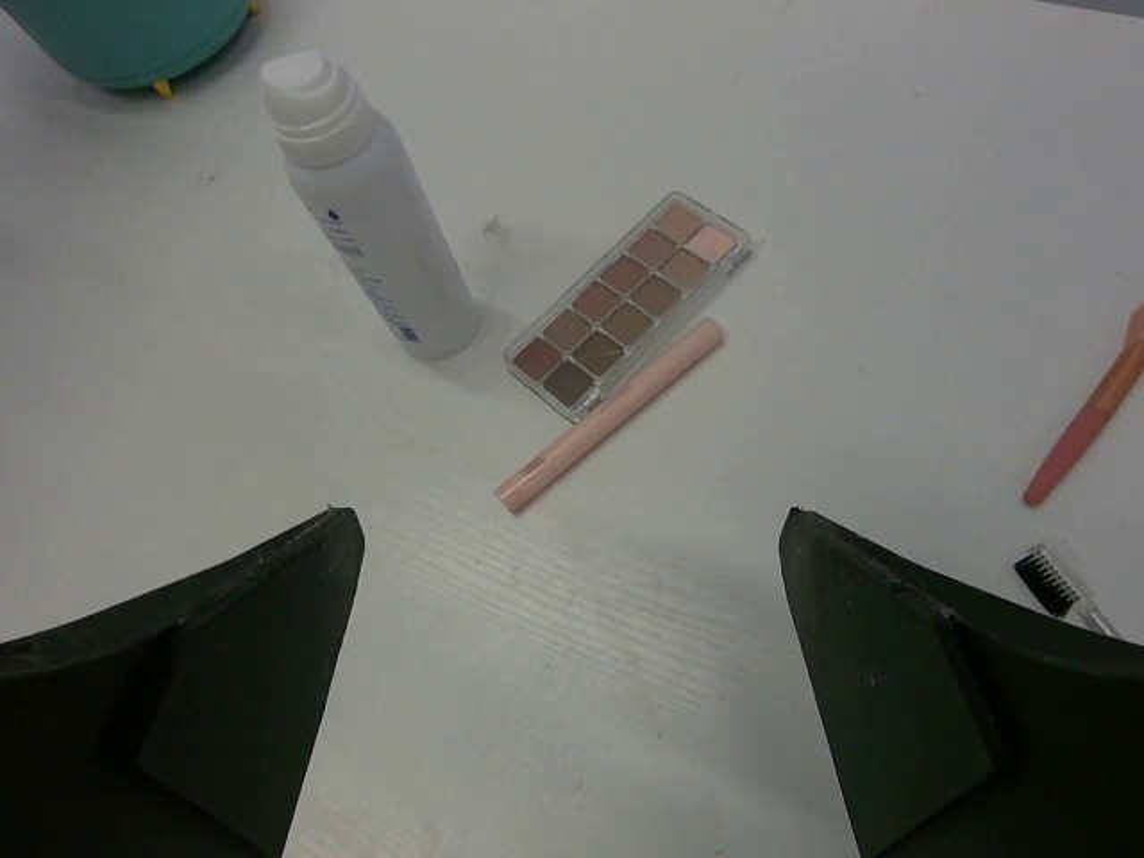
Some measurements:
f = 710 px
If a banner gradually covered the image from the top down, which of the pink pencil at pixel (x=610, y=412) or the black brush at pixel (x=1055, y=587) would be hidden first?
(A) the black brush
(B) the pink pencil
B
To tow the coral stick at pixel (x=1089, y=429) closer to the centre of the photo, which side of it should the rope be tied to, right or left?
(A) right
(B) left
B
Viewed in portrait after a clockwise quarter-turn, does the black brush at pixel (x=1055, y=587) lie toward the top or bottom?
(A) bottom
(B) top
A
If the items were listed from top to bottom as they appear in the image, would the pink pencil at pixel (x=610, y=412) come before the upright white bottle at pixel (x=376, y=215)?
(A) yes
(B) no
B
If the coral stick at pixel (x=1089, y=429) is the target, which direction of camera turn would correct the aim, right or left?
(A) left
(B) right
B
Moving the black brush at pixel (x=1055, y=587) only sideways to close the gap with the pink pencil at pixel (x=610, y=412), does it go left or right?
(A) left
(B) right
A
